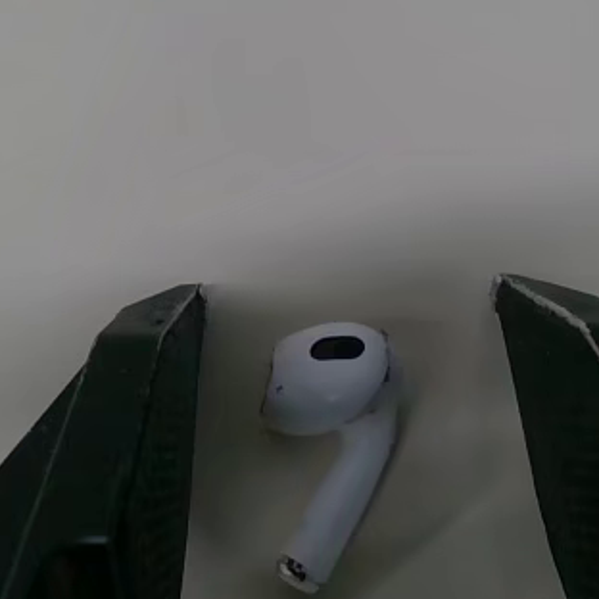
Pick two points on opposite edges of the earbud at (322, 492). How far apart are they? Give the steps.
Actual span ≈ 3.2 cm
Endpoints: (313, 592), (338, 323)
Span in the image = √((338 − 313)² + (592 − 323)²) = 270 px
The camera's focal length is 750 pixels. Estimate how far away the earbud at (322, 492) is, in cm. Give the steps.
Depth = focal length × actual span ÷ span in the image = 750 × 3.2 ÷ 270 = 8.9 cm
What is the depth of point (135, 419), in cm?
6.7
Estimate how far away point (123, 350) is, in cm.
7.5
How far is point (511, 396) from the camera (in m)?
0.10
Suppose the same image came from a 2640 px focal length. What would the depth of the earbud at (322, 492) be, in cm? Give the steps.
Depth = focal length × actual span ÷ span in the image = 2640 × 3.2 ÷ 270 = 31.3 cm
